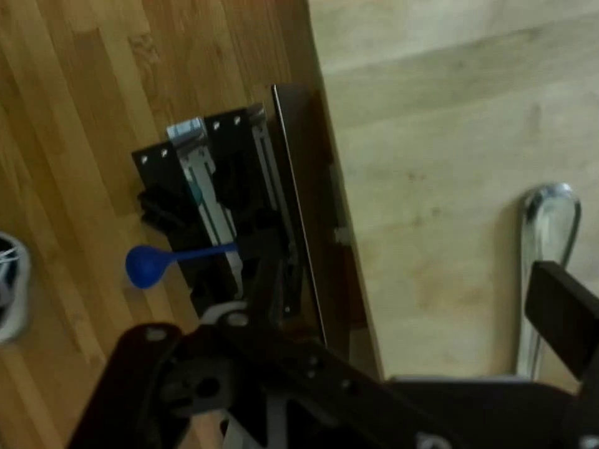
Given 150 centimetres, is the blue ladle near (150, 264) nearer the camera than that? Yes.
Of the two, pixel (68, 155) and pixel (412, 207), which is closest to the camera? Pixel (412, 207).
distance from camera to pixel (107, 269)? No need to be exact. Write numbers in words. One hundred twenty-one centimetres.
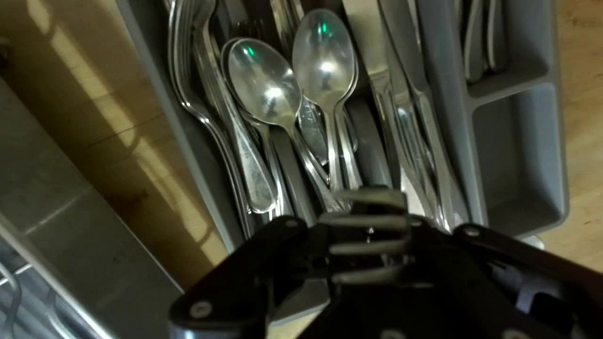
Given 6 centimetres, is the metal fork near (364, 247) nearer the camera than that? No.
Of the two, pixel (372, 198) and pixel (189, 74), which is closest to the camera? Pixel (372, 198).
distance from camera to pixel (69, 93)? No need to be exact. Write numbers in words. Twenty-four centimetres.
